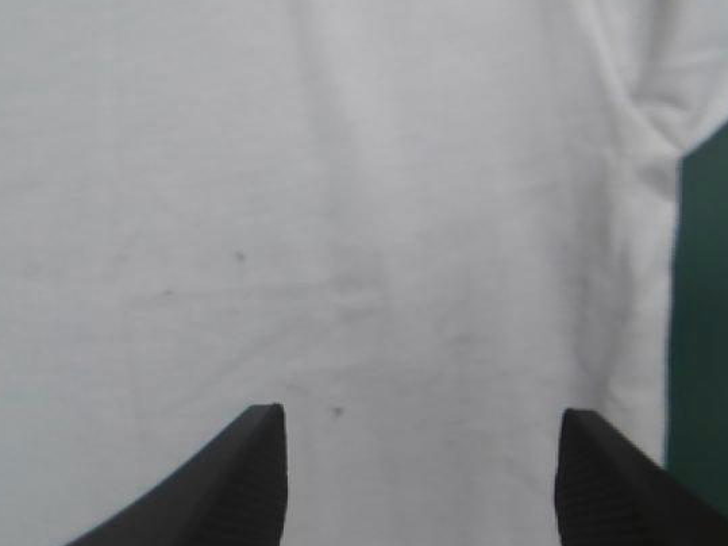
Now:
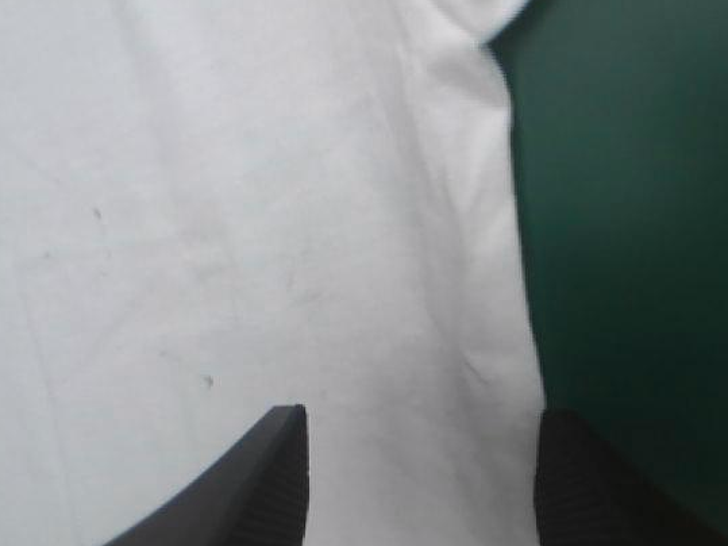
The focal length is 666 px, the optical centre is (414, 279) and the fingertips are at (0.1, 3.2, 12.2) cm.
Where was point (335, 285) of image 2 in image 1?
[488, 330]
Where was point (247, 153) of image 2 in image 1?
[422, 216]
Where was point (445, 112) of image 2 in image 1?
[638, 203]
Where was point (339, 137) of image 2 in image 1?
[519, 210]
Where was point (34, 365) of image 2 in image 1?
[127, 397]
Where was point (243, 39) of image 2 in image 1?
[441, 124]
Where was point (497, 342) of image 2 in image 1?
[640, 379]
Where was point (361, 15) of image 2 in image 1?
[572, 120]
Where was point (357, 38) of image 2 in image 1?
[561, 136]
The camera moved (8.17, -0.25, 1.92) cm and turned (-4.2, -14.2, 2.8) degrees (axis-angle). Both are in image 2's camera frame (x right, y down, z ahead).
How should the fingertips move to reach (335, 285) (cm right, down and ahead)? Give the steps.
Same point in image 1: (488, 330)
Lens distortion: small
With the camera's turn undone = (488, 330) rotated by (4.2, 14.2, -2.8) degrees = (664, 274)
Disparity in x = 664 − 335 = 329 px
Pixels from centre = 664 − 414 = 250 px
Depth = (focal length × move right − pixels from centre × move ahead) / disparity = (666 × 8.17 − 250 × 1.92) / 329 = (5441.22 − 480) / 329 = 4961.22 / 329 = 15.1 cm
Right of the camera = (x − centre x) × depth / focal length = (335 − 414) × 15.1 / 666 = -1.8 cm
Down from the camera = (y − centre y) × depth / focal length = (285 − 279) × 15.1 / 666 = 0.1 cm
Offset = (right, down, depth) − fingertips = (-1.8, 0.1, 15.1) − (0.1, 3.2, 12.2) = (-1.9, -3.1, 2.9) cm
Between the fingers? no
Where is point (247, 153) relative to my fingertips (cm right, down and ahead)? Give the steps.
Same point in image 1: (422, 216)
Lens distortion: small
With the camera's turn undone = (422, 216) rotated by (4.2, 14.2, -2.8) degrees = (587, 159)
Disparity in x = 587 − 247 = 340 px
Pixels from centre = 587 − 414 = 173 px
Depth = (focal length × move right − pixels from centre × move ahead) / disparity = (666 × 8.17 − 173 × 1.92) / 340 = (5441.22 − 332.16) / 340 = 5109.06 / 340 = 15.0 cm
Right of the camera = (x − centre x) × depth / focal length = (247 − 414) × 15.0 / 666 = -3.8 cm
Down from the camera = (y − centre y) × depth / focal length = (153 − 279) × 15.0 / 666 = -2.8 cm
Offset = (right, down, depth) − fingertips = (-3.8, -2.8, 15.0) − (0.1, 3.2, 12.2) = (-3.9, -6.0, 2.8) cm
Between the fingers? no
